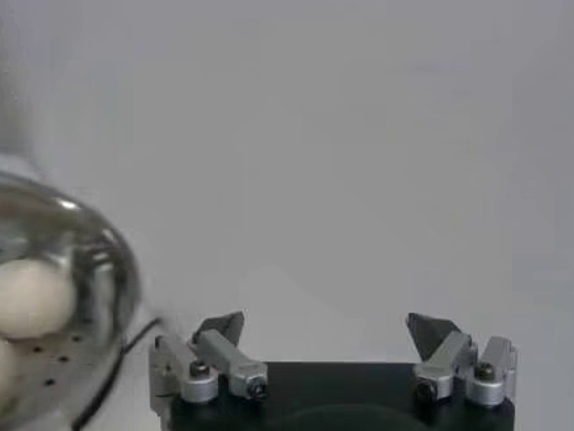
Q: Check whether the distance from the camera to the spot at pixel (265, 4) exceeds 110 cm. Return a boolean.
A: False
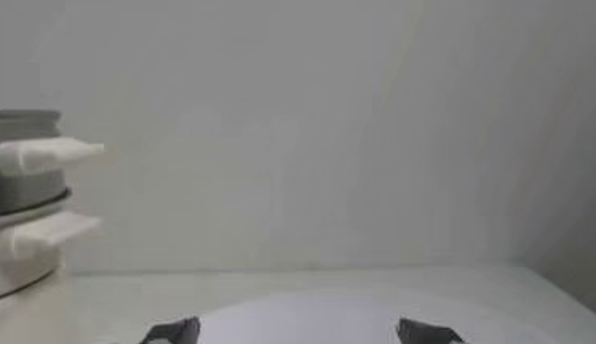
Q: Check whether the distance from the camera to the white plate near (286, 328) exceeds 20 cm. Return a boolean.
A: True
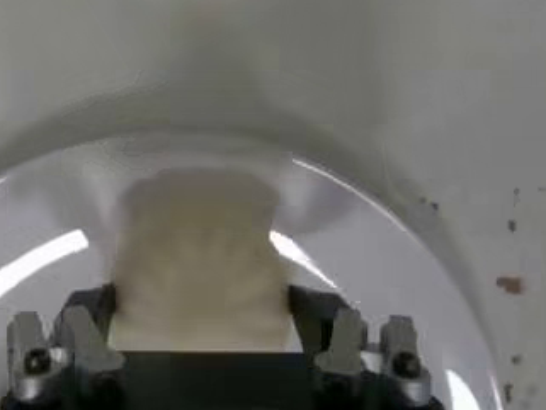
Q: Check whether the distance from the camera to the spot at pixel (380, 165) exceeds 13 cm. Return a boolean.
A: True
